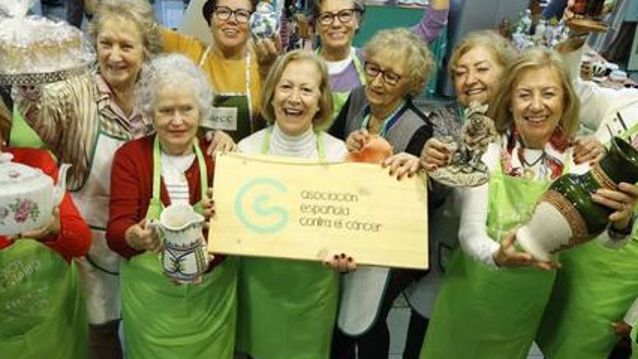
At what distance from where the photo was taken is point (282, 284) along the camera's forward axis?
96.2 inches

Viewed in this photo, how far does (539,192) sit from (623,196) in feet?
1.49

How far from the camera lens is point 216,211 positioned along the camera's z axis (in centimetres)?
210

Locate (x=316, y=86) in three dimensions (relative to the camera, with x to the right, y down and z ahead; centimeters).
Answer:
(-1, -32, 225)

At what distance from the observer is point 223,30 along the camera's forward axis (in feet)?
8.95

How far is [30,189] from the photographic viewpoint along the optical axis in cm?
156

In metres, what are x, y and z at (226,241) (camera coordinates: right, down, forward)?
(-0.31, 0.21, 2.10)

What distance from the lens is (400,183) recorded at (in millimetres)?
2182

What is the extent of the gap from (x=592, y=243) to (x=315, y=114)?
108cm

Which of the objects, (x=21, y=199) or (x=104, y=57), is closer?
(x=21, y=199)

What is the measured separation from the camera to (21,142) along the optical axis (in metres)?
2.12

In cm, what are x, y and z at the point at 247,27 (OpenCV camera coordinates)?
(-31, -64, 277)

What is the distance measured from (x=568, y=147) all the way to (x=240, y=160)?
3.60 ft

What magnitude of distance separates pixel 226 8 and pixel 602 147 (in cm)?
152

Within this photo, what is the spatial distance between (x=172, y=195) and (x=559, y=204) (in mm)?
1198

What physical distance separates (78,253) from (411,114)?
1.26m

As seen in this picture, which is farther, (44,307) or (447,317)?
(447,317)

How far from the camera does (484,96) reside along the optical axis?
2.45 meters

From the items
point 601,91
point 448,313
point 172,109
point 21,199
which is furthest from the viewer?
point 601,91

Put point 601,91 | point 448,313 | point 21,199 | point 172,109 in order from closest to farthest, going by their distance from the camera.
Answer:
point 21,199 < point 172,109 < point 448,313 < point 601,91

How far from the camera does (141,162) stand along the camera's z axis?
2168mm

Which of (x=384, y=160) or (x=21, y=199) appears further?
(x=384, y=160)

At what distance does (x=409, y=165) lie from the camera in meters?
2.19
